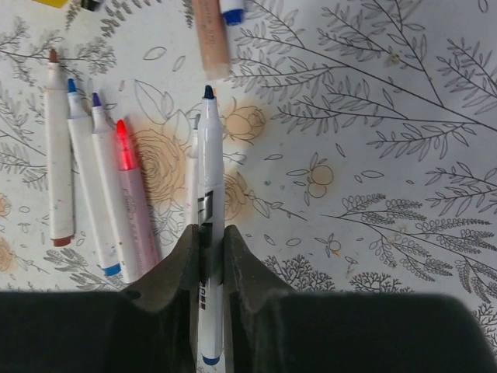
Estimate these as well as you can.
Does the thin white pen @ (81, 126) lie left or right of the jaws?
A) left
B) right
A
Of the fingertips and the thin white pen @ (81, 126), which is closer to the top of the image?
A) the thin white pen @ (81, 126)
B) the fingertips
A
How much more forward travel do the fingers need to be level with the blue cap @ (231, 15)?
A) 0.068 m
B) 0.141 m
A
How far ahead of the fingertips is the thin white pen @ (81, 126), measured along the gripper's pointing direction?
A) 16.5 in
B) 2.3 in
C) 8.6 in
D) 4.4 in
B
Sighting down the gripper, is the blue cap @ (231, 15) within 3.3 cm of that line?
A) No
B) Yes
A
